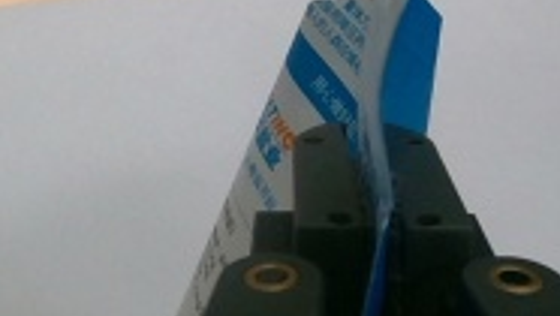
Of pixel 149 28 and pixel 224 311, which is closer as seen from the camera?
pixel 224 311

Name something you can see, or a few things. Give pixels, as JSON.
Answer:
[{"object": "thin pouch", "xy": [344, 91]}]

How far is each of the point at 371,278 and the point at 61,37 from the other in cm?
30.8

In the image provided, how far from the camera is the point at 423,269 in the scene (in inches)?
3.23

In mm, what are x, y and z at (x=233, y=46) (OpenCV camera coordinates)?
(-26, -64, 384)

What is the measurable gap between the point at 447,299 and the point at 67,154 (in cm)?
24.2

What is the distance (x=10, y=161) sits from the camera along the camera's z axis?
28.3cm

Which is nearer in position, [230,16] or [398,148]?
[398,148]

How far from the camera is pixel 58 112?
1.020 ft

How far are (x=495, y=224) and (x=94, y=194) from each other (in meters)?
0.193

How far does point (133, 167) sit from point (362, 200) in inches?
8.61

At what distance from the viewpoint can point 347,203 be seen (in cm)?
8.9

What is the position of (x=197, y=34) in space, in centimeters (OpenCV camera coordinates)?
(-4.7, -7.1, 38.4)

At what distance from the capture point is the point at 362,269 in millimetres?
84

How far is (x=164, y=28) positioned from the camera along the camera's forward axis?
381mm

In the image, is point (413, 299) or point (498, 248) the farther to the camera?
point (498, 248)

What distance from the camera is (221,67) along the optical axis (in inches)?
14.46

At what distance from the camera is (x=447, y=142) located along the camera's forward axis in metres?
0.365
